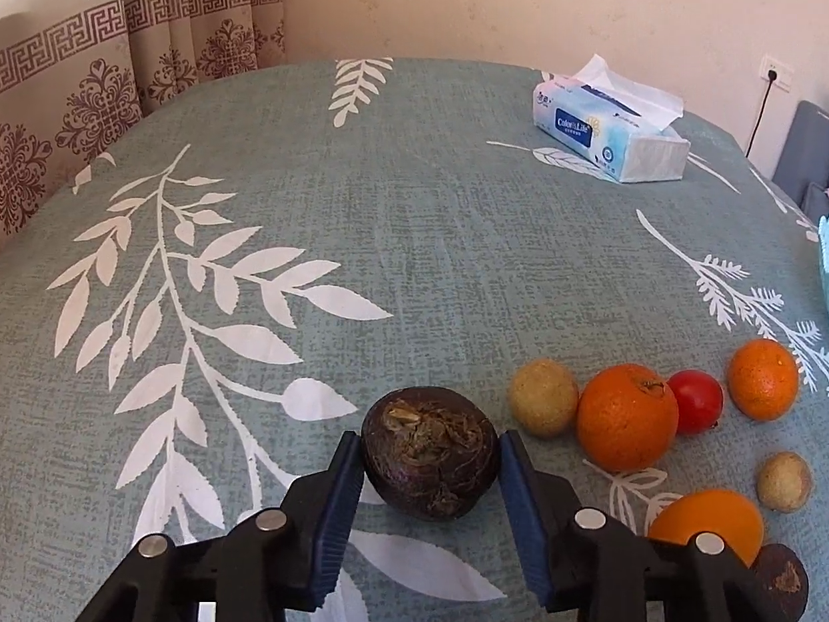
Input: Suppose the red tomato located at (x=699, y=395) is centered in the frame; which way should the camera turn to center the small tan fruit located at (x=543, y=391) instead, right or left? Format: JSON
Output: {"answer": "left"}
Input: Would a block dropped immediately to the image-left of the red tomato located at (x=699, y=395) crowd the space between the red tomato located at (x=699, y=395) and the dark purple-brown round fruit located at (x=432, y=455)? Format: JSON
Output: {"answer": "yes"}
